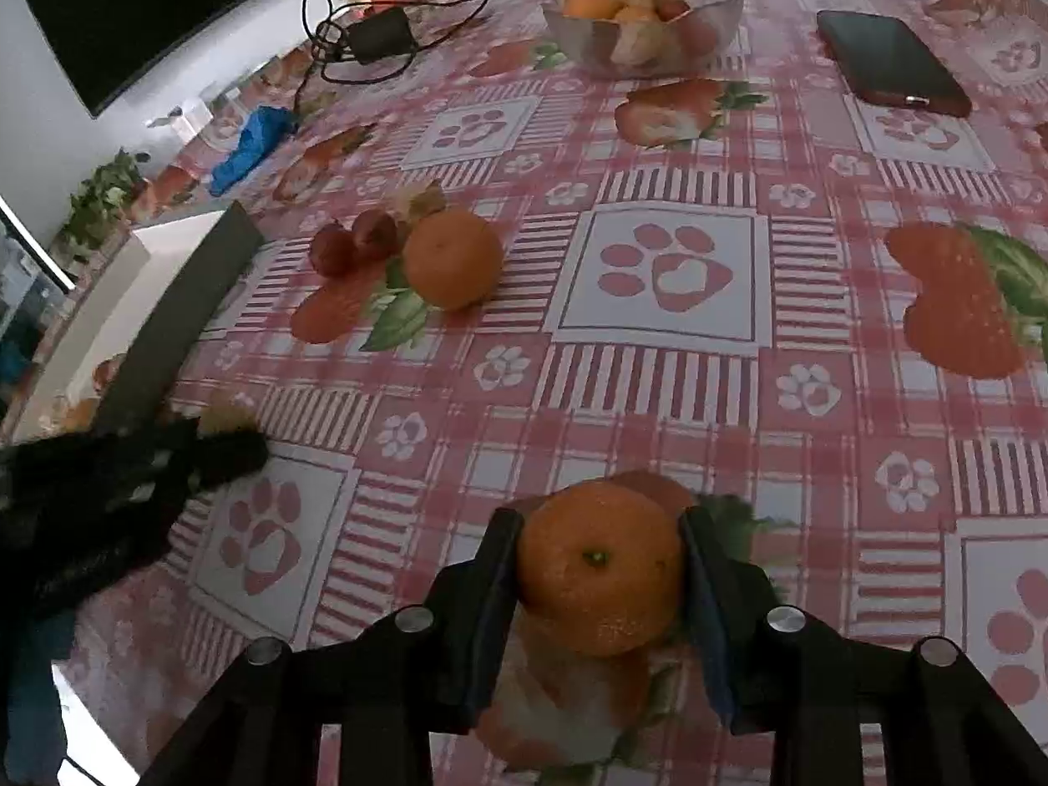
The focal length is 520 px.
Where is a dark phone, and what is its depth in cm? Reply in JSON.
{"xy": [889, 68], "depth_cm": 23.3}
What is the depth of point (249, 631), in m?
0.130
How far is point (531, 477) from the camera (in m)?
0.145
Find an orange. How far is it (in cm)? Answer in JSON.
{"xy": [453, 249], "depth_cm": 16.6}
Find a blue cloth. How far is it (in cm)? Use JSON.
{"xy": [268, 124], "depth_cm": 34.7}
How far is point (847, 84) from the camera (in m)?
0.240
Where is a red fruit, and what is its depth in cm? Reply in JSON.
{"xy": [333, 245], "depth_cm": 20.5}
